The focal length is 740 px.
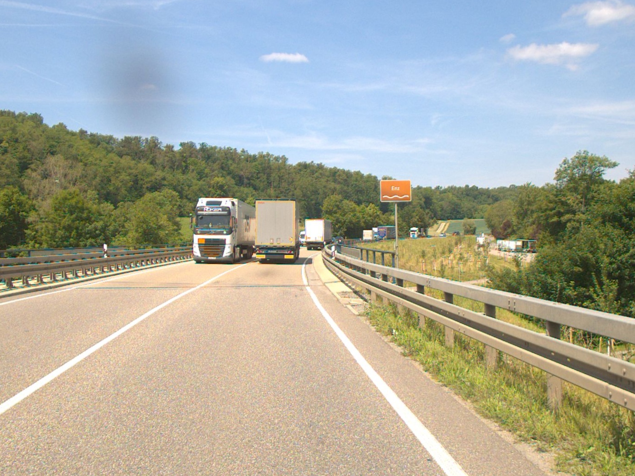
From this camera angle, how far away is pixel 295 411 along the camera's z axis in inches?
266

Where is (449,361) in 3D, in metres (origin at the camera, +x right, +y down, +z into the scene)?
(1.58, 1.41, 8.99)

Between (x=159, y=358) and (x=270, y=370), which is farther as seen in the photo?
(x=159, y=358)

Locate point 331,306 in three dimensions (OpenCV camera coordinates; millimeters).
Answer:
(322, 1533, 17593)

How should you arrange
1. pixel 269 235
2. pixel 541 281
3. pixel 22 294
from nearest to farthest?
pixel 22 294
pixel 269 235
pixel 541 281

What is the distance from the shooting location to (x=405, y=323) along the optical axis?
1254cm

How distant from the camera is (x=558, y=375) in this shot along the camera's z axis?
7256 millimetres

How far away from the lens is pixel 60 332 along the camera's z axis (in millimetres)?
11888

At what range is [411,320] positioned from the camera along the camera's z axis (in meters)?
13.4

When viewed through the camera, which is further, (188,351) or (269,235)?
(269,235)

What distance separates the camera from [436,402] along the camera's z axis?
724cm

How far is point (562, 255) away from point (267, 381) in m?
45.4

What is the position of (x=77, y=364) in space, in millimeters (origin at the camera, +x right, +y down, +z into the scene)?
(-2901, 1460, 8831)

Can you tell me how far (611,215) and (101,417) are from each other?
49.2 metres

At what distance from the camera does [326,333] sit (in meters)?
12.3

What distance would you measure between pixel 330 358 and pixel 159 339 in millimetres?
2874

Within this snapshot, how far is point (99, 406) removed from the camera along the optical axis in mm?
6680

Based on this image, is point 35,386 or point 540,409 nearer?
point 540,409

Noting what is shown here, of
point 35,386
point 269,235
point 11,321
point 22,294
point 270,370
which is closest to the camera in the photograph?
point 35,386

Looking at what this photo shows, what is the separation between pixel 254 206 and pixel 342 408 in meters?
39.1

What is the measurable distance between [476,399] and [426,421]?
1091 mm

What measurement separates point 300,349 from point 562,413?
15.1ft

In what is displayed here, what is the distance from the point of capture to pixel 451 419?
6568 mm
